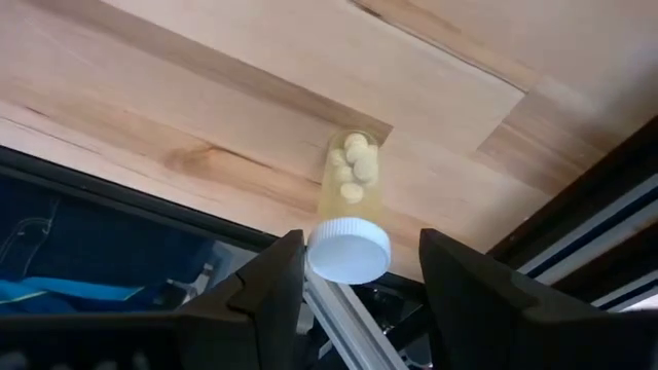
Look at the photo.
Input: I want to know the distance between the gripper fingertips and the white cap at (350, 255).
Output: approximately 0.4 in
